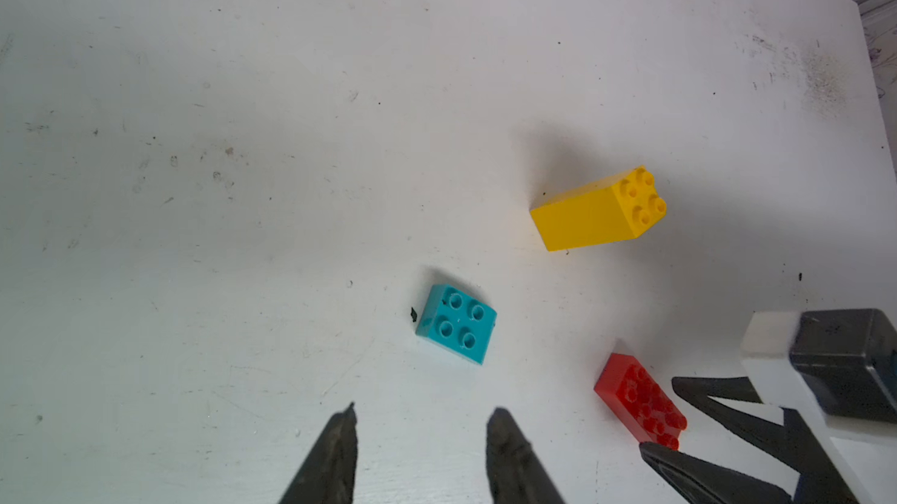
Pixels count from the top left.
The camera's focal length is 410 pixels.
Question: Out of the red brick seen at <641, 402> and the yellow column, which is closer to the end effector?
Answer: yellow column

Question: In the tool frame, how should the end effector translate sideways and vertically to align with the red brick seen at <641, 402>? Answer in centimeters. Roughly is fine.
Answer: 15 right; 16 down

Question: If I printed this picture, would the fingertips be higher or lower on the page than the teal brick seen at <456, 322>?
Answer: lower

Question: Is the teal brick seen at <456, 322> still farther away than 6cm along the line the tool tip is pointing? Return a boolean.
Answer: true

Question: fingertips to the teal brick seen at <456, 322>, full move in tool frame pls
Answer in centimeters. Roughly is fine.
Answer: 2 right; 8 down; 13 forward

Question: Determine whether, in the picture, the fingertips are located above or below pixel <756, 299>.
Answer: below

